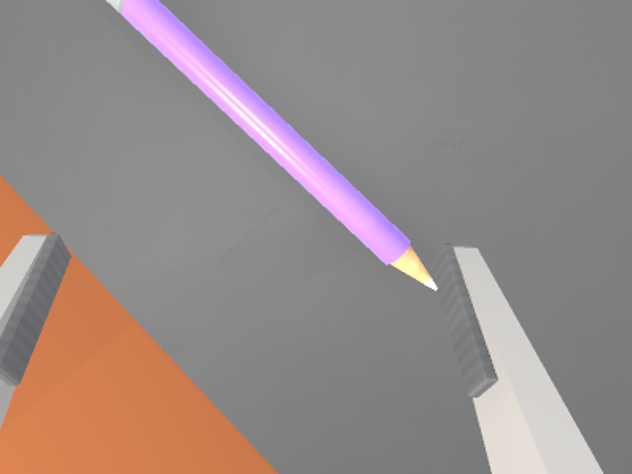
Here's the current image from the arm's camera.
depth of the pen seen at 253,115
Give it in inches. Somewhere near 4.1 in.
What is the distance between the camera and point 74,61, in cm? I'd say 11.3 cm.
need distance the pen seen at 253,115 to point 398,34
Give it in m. They're about 0.040 m apart.
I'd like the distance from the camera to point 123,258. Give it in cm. I'd estimate 13.6 cm.
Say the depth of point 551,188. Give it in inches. It's 4.4 in away.
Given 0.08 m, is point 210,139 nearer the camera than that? no
